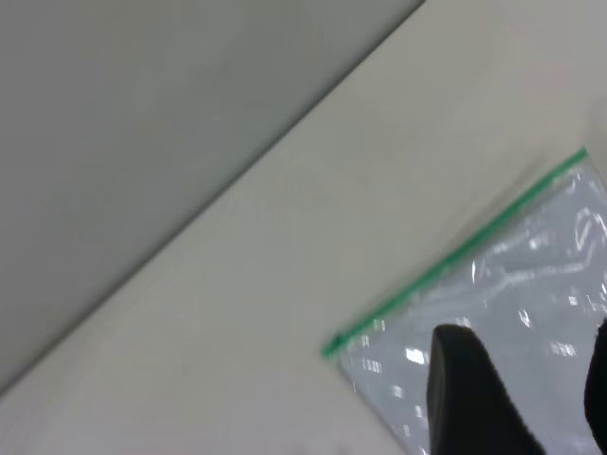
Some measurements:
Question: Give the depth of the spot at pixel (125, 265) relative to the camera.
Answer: The depth is 57.3 centimeters.

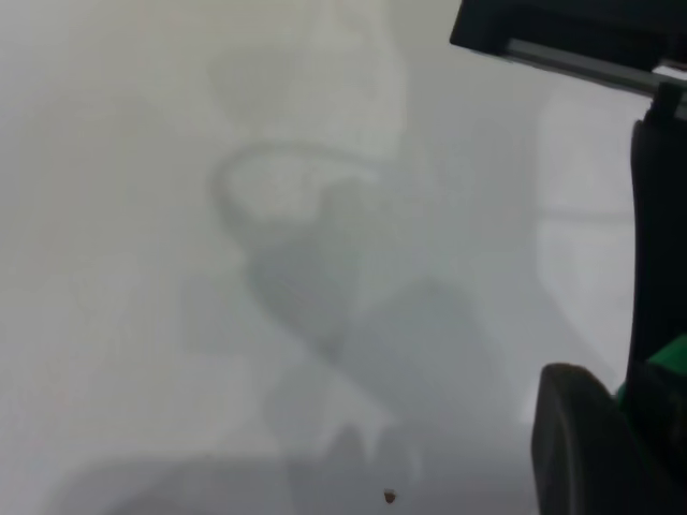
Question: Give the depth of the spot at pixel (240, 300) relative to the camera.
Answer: The depth is 23.9 centimeters.

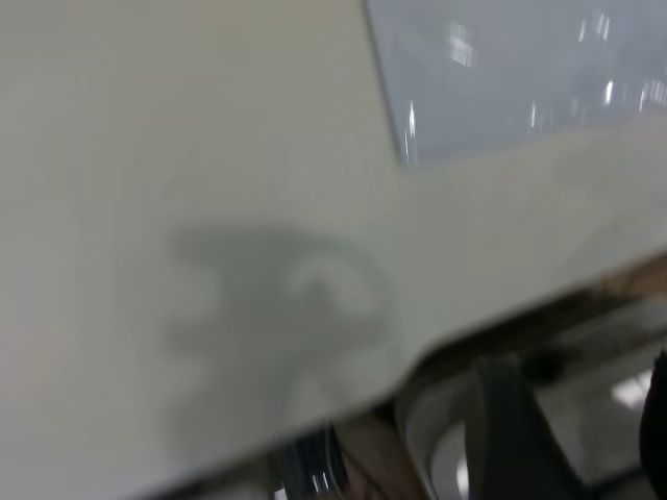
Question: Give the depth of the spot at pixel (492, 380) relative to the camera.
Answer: The depth is 11.1 centimeters.

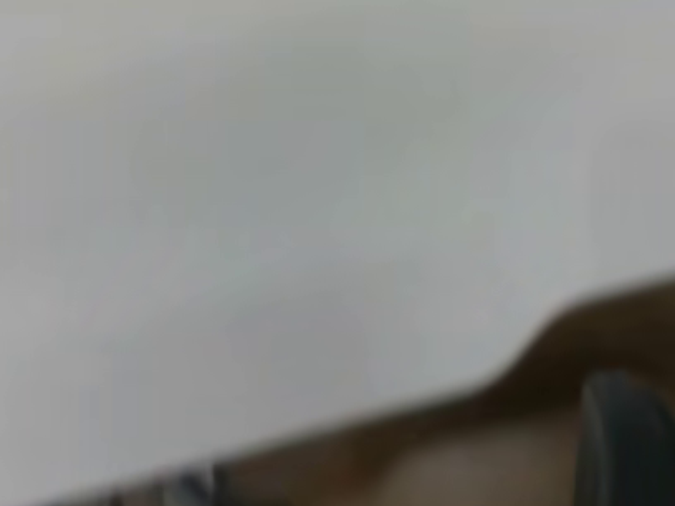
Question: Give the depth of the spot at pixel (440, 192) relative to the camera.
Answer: The depth is 46.9 centimeters.

